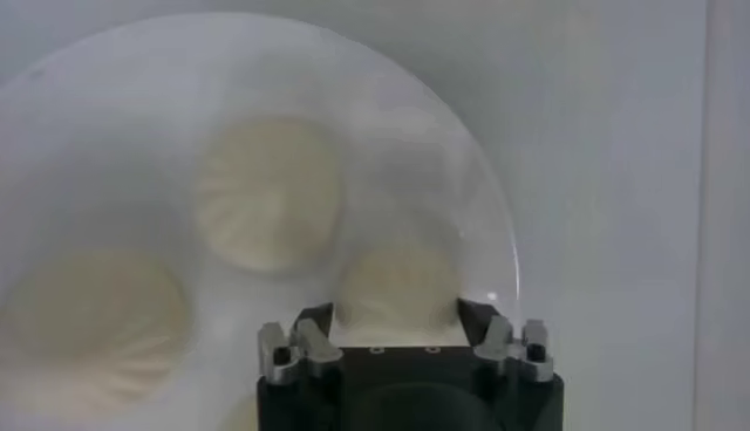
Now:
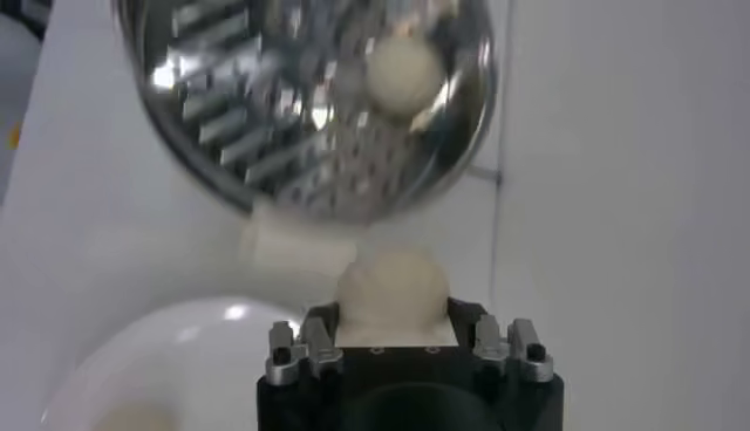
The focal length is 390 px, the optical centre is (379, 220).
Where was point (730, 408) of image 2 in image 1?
out of view
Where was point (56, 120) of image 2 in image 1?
out of view
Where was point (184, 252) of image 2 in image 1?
out of view
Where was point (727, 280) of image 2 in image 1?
out of view
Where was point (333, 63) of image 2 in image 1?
out of view
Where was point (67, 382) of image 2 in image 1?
out of view
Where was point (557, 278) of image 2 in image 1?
out of view
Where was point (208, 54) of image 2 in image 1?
out of view
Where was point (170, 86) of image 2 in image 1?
out of view
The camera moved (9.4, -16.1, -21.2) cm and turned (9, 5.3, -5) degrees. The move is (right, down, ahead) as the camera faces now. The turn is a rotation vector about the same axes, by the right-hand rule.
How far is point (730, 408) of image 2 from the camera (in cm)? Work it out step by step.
Match in image 1: out of view, so can't triangulate
Depth by eye ≈ 31.4 cm
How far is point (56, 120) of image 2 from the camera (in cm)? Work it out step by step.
Match in image 1: out of view, so can't triangulate
Depth by eye ≈ 39.6 cm
